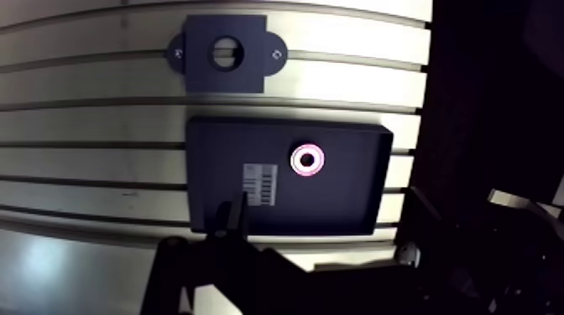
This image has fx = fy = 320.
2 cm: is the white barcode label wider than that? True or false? True.
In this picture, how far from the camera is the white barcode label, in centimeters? 34.8
